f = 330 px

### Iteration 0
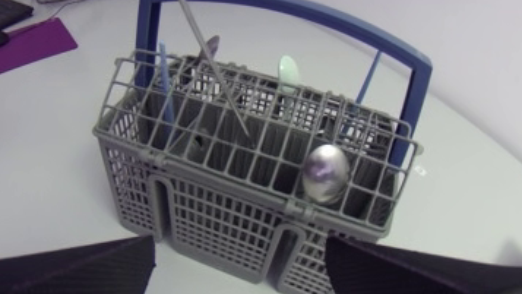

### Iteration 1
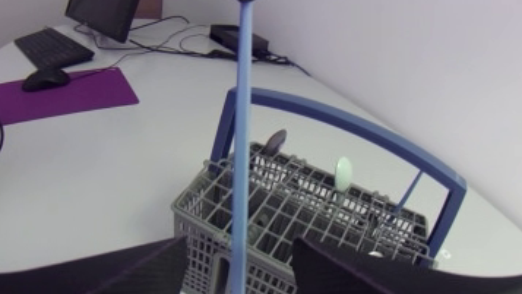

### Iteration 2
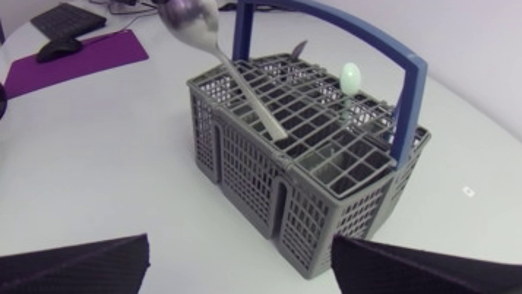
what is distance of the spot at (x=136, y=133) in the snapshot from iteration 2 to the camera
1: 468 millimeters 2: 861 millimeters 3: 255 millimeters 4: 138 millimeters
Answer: 1: 468 millimeters
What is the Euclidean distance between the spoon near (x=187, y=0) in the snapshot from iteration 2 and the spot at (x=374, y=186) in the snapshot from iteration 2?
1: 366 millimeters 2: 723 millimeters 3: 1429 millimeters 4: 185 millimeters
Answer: 4: 185 millimeters
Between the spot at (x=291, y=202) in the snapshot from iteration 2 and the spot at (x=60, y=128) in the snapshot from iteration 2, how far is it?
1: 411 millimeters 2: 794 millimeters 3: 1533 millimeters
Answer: 1: 411 millimeters
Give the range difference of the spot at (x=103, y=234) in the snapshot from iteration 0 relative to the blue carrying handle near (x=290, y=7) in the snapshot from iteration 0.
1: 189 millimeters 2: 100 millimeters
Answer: 2: 100 millimeters
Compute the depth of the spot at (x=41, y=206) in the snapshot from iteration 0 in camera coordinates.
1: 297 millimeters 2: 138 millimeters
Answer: 1: 297 millimeters
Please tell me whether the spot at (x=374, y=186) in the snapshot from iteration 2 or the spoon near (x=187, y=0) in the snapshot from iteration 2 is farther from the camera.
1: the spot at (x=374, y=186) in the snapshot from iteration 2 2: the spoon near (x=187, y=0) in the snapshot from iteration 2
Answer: 1: the spot at (x=374, y=186) in the snapshot from iteration 2
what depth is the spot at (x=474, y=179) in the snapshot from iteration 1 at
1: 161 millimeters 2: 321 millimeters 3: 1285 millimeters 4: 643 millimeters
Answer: 4: 643 millimeters
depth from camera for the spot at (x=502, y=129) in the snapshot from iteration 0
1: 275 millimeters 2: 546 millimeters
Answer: 2: 546 millimeters
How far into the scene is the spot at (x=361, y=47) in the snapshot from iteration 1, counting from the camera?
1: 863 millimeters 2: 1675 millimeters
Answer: 1: 863 millimeters
